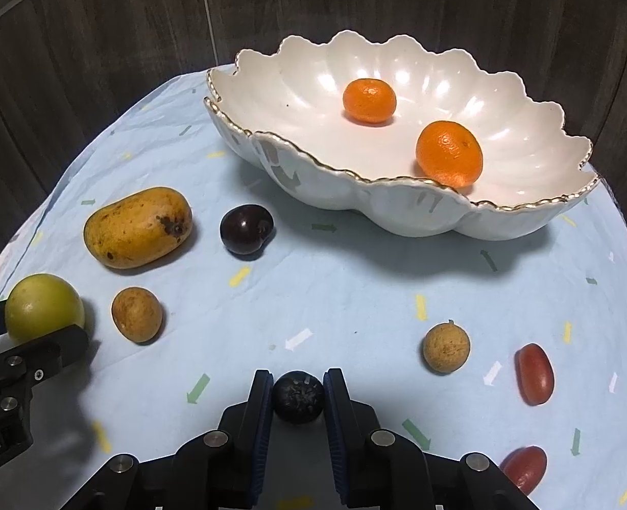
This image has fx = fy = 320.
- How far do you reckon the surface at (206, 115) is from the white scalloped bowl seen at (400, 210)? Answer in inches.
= 9.8
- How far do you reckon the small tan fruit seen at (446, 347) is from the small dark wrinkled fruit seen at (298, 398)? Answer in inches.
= 2.5
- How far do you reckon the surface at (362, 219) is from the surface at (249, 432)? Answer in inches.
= 5.6
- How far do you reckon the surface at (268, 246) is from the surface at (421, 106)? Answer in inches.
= 8.8
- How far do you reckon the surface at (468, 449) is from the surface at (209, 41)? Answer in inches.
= 22.6
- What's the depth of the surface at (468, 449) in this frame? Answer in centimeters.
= 10.3
